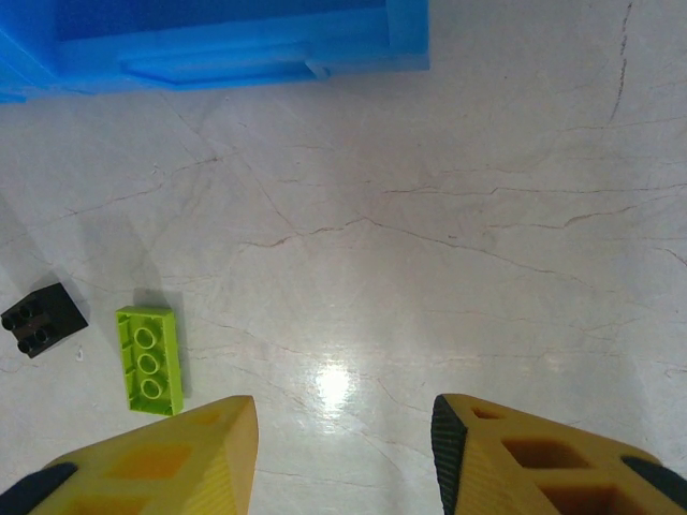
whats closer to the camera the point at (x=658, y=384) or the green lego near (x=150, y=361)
The point at (x=658, y=384).
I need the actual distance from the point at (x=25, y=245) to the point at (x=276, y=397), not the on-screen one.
181 millimeters.
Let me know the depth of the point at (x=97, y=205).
239 millimeters.
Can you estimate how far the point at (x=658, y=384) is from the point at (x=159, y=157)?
270 millimeters.
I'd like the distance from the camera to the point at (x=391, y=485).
240 millimeters.
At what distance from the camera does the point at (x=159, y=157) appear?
223 millimeters.
